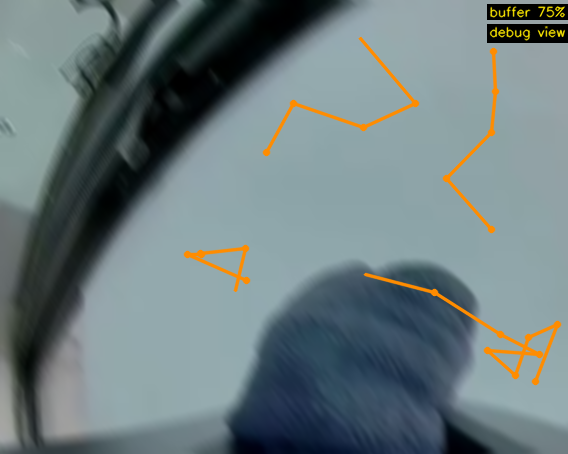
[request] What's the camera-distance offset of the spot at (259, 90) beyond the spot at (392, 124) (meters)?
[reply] 0.117 m
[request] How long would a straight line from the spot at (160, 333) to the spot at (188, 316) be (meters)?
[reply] 0.051 m
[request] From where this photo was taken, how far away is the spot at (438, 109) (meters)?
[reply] 0.131 m
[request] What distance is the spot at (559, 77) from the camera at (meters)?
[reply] 0.089 m
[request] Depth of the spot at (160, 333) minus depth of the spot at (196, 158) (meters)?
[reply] -0.053 m
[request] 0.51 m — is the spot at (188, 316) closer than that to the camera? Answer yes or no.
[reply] yes
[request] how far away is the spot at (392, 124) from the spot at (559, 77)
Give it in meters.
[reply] 0.092 m
